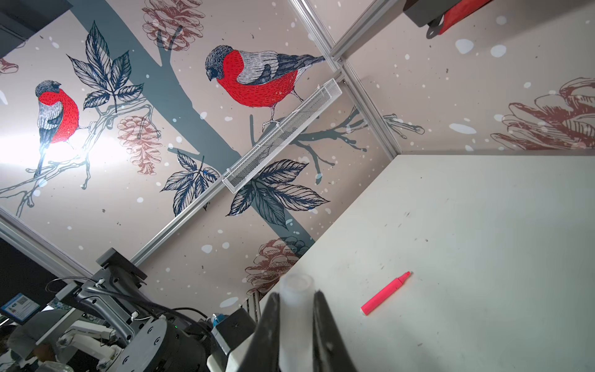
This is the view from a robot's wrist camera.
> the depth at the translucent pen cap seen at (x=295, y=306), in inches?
3.4 in
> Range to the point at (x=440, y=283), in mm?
369 mm
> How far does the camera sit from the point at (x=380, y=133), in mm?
808 mm
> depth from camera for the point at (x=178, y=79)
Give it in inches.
25.0 in
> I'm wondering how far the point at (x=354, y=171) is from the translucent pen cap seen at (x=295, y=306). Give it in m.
0.776 m
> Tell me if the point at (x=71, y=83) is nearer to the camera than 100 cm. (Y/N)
Y
